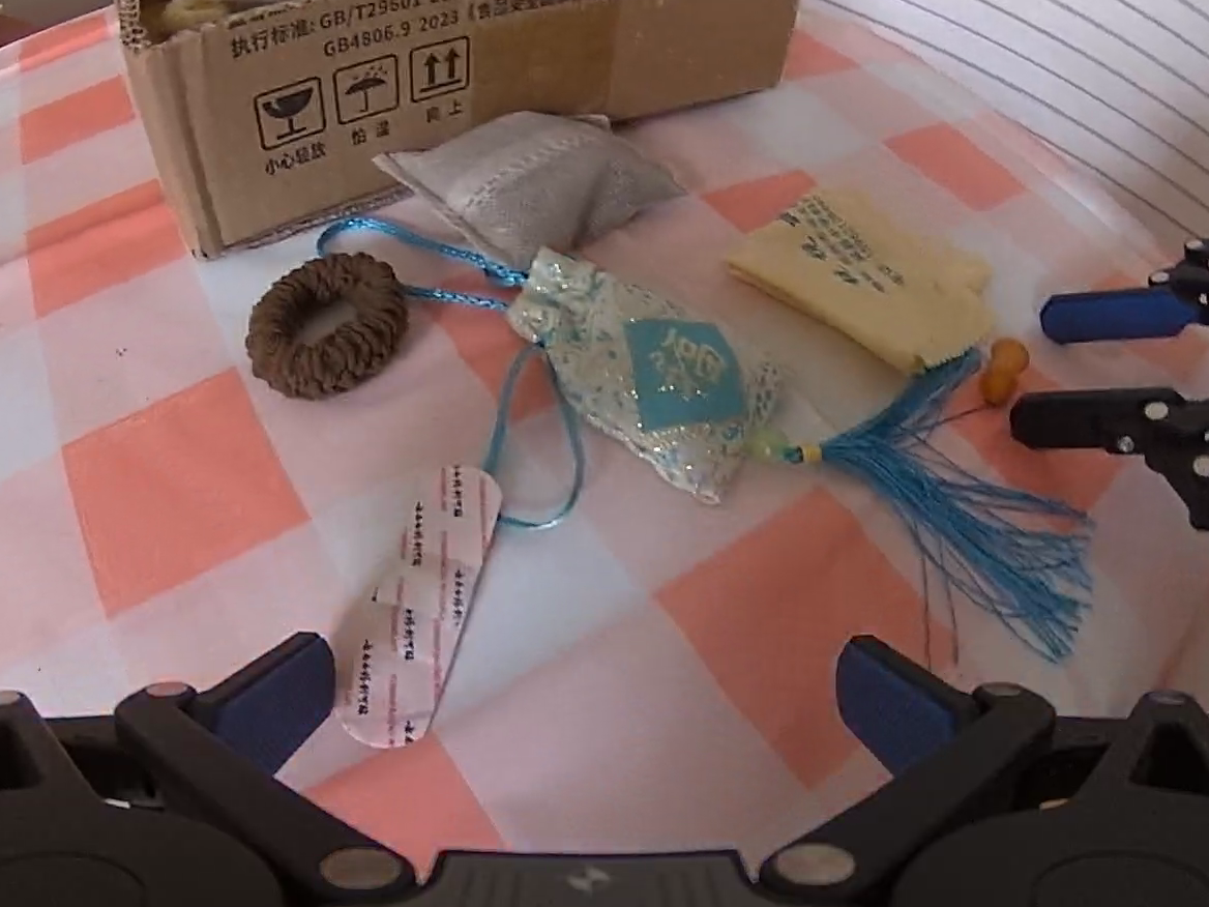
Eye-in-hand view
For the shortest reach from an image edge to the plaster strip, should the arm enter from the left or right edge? left
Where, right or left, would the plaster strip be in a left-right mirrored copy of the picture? right
